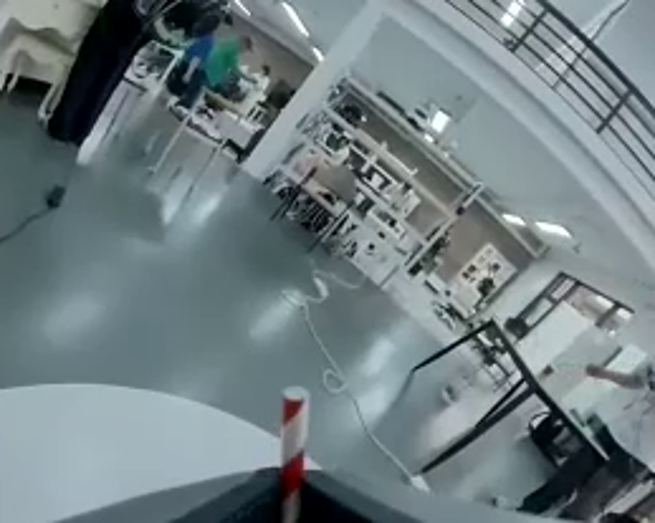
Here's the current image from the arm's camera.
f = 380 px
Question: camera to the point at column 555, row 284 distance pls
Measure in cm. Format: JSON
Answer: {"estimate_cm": 639.0}

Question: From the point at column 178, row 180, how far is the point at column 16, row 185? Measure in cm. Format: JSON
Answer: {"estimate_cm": 149.3}

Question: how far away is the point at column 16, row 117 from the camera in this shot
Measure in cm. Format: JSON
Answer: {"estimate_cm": 173.5}

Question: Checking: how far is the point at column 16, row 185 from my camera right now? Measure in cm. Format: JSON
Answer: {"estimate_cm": 133.3}

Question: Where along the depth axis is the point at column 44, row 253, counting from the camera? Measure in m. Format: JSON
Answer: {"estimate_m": 1.184}

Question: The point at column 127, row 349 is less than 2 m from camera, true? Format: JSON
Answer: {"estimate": true}

